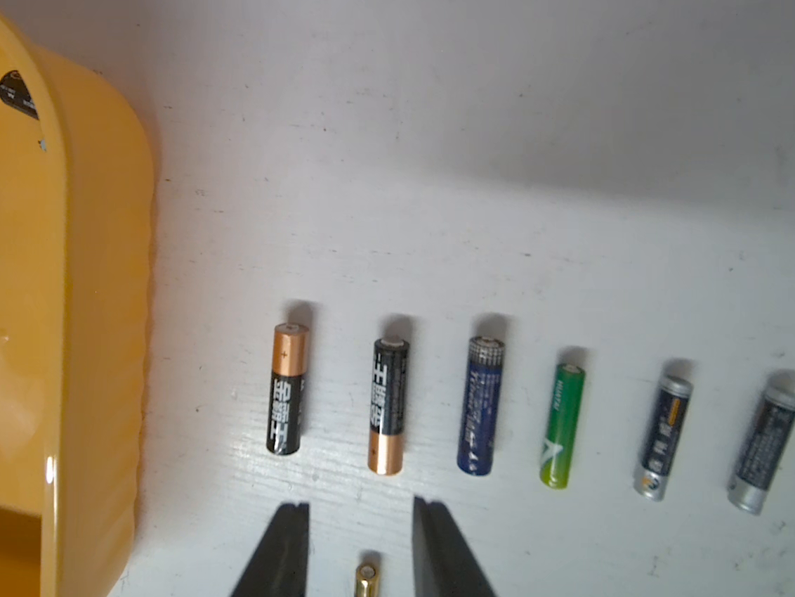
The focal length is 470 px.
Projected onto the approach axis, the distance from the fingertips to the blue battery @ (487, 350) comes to 0.08 meters.
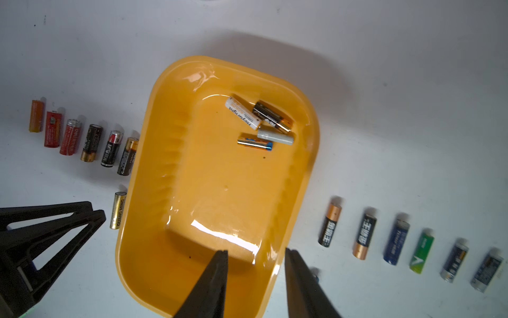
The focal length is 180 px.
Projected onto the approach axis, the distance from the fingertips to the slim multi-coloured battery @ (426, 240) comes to 0.08 meters.
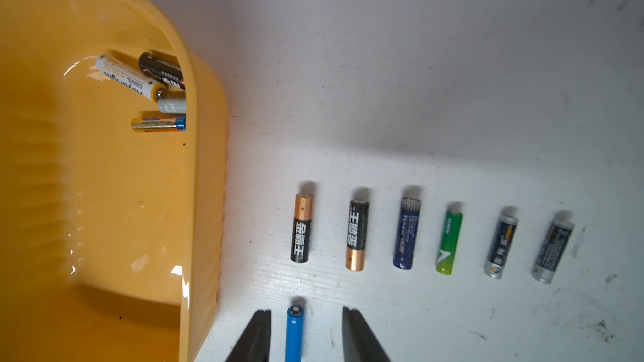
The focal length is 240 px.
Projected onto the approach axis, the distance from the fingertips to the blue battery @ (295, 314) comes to 0.06 meters.
